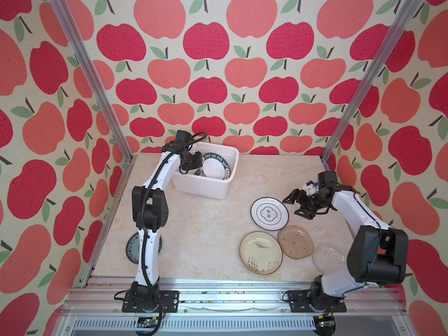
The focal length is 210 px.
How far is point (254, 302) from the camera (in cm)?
76.6
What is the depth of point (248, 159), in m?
1.227
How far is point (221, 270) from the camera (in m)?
0.833
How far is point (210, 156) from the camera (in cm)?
105.6
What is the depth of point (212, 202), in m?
1.033
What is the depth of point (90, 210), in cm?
88.9
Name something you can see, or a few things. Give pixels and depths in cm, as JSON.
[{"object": "brown glass plate", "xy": [294, 241], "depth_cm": 90.8}, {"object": "white plate with black ring", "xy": [270, 214], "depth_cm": 98.5}, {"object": "cream plate with plant drawing", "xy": [260, 252], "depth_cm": 85.9}, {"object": "aluminium front rail frame", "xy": [208, 305], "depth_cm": 74.9}]
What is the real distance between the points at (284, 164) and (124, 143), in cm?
93.5
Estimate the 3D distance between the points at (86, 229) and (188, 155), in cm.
53.4
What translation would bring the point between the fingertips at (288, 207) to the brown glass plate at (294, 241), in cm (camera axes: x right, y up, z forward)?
3.2, -15.4, 1.8
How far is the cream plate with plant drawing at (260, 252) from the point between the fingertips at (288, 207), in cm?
22.8
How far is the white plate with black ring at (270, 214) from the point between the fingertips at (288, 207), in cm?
11.9
